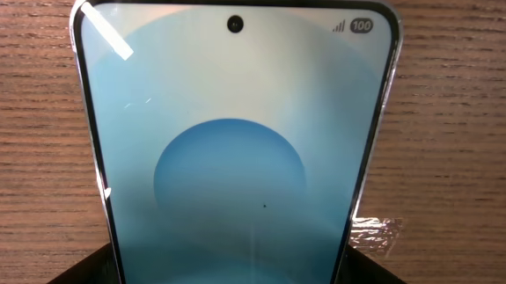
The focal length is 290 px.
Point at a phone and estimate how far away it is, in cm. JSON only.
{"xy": [235, 85], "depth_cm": 6.8}
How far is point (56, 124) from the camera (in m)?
0.078
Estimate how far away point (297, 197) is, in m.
0.079
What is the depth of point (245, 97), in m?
0.069
